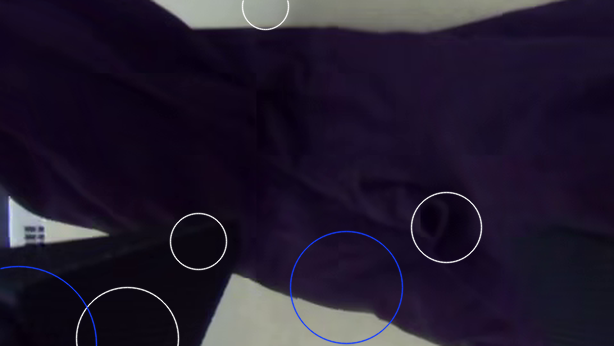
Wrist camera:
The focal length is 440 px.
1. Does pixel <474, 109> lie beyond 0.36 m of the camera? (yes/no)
No.
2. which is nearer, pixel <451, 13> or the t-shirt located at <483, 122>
The t-shirt located at <483, 122>.
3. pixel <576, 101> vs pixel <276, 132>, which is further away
Pixel <276, 132>.
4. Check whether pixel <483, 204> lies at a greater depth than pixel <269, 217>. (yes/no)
No.
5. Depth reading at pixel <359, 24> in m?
0.238 m.
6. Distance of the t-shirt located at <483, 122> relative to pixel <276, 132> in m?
0.112 m.
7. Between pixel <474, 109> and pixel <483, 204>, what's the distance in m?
0.039 m.
